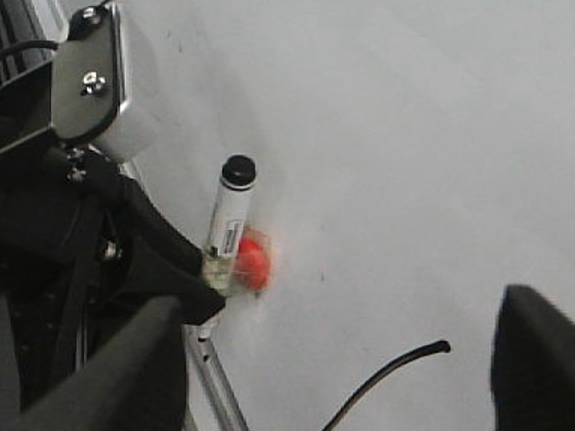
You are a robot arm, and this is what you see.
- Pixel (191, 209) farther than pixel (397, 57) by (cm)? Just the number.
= 18.3
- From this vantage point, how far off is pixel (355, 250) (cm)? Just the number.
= 30.0
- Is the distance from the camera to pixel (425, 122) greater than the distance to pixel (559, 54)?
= Yes.
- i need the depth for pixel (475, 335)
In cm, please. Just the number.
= 24.6
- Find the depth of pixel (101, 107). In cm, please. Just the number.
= 25.6
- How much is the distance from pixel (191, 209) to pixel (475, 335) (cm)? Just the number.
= 23.4
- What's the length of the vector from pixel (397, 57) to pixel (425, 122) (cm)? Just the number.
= 2.7
